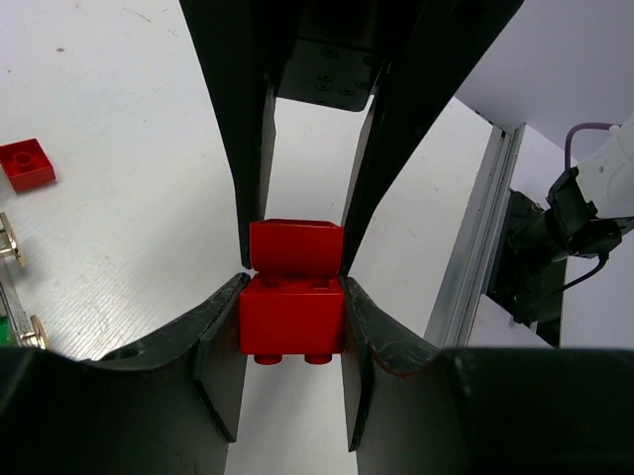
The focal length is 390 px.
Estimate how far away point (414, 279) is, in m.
0.439
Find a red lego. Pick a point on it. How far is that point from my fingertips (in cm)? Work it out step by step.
Where the fingertips would meet: pixel (295, 284), depth ≈ 14.9 cm
Red lego: pixel (27, 167), depth ≈ 31.3 cm
Ahead = object depth - fingertip depth = 31.3 - 14.9 = 16.4 cm
Right of the fingertips ≈ -22.5 cm
Down from the fingertips ≈ -7.6 cm
Straight-line distance = √(ahead² + right² + down²) = √(16.4² + (-22.5)² + (-7.6)²) = 28.9 cm
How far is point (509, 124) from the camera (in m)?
0.690
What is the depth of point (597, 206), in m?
0.383
